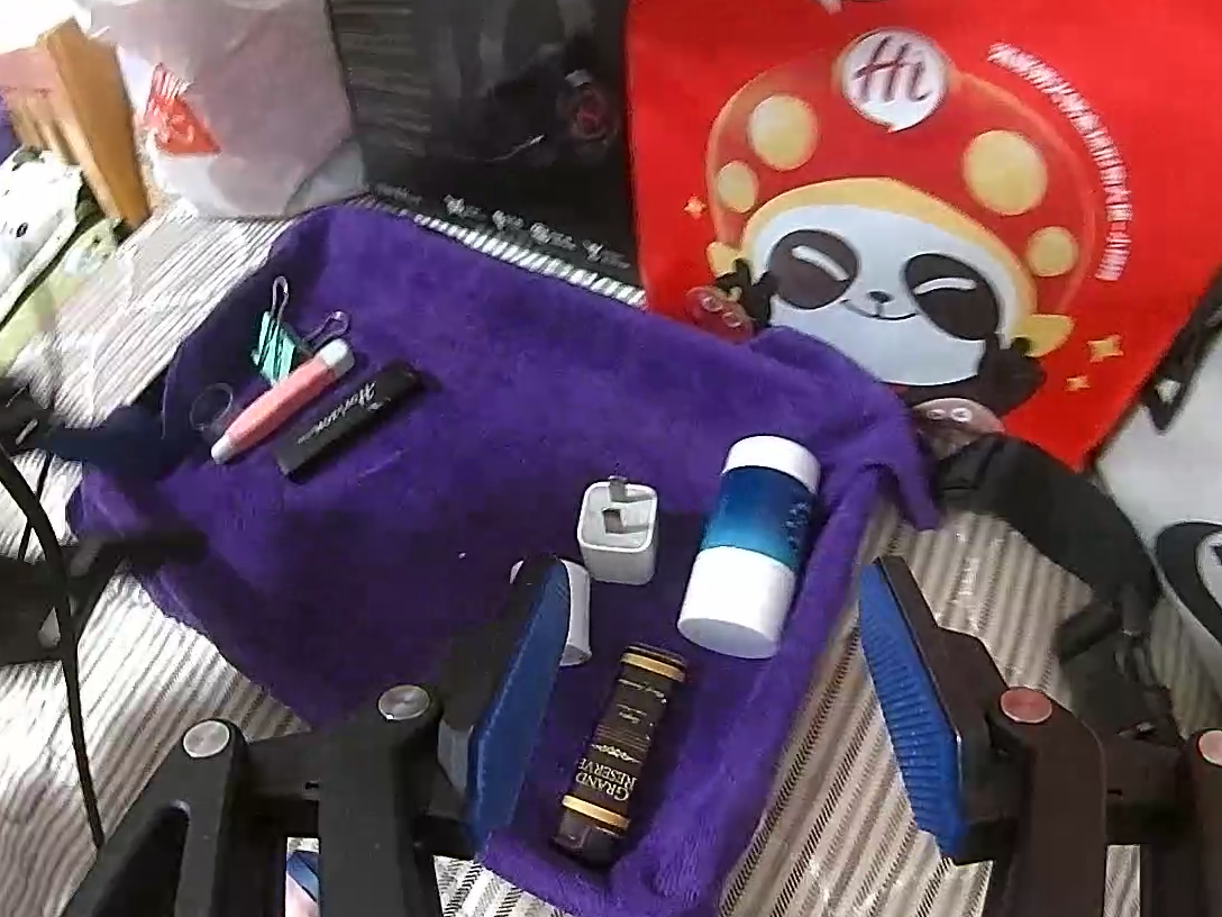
<question>Assuming grippers parked at each side edge of the image and the closer one picks things up, will the left gripper pick up the black Horizon stick at 352,418?</question>
<answer>yes</answer>
<question>A caption banner slides in from one edge of the photo. From which edge, top or bottom, must it come to cover the pink tube at 283,398 before the blue-and-white bottle at 751,547?</question>
<answer>top</answer>
<question>Which of the pink tube at 283,398 or the black-and-gold tube at 622,742 leaves more empty space between itself and the top of the image?</question>
<answer>the black-and-gold tube</answer>
